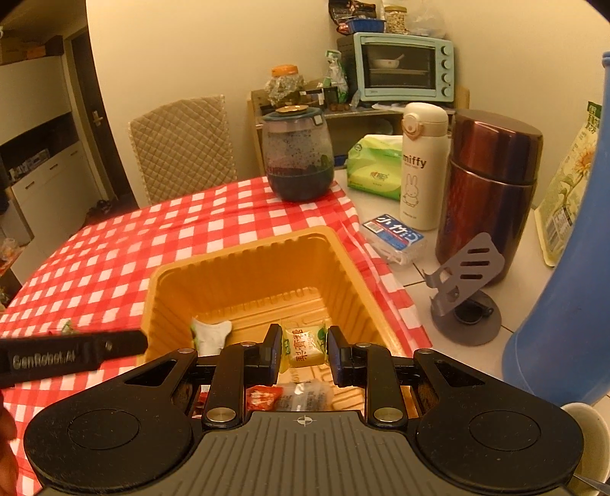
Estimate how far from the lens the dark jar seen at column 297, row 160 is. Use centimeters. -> about 44.8cm
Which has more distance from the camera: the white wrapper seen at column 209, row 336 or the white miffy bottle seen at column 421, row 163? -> the white miffy bottle
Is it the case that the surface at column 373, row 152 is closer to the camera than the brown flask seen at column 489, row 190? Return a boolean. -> false
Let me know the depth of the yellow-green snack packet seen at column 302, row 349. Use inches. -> about 5.1in
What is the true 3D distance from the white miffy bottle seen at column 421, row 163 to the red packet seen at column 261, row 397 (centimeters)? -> about 33.3cm
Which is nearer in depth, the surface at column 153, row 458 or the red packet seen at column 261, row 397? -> the surface at column 153, row 458
